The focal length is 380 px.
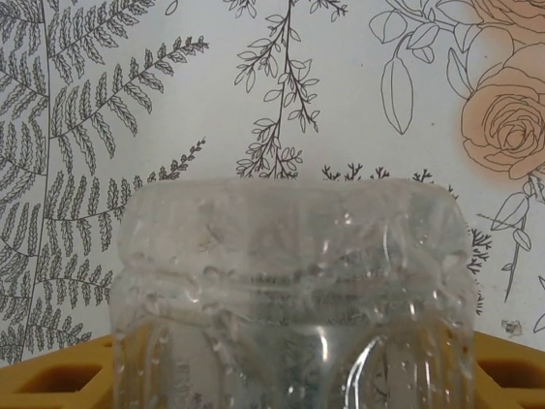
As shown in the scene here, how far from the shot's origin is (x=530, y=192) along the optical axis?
0.096 metres

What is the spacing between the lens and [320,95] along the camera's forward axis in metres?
0.104

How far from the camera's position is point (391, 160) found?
0.101 m

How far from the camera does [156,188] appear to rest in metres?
0.113

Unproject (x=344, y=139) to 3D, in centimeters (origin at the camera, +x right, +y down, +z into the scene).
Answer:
(2.0, -1.8, 10.3)

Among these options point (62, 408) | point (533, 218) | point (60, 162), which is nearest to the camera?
point (62, 408)

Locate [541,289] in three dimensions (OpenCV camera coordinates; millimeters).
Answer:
(69, 22, 96)

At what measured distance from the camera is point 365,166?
0.103m

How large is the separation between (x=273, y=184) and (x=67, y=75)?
73 mm

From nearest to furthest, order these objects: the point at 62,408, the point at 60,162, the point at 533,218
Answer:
the point at 62,408, the point at 533,218, the point at 60,162

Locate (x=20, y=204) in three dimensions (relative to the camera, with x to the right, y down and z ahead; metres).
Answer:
(-0.079, 0.000, 0.120)

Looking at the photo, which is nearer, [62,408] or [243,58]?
[62,408]

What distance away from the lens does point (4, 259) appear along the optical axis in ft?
0.397

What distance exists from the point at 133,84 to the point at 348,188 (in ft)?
0.231

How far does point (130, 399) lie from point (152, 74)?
86mm

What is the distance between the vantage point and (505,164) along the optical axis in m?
0.097

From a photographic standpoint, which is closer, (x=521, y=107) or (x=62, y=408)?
(x=62, y=408)

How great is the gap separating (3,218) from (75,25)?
6.4 centimetres

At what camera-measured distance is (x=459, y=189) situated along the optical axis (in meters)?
0.099

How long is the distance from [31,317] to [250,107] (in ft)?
0.307

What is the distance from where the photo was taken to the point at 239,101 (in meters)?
0.108

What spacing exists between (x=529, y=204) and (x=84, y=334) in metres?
0.131
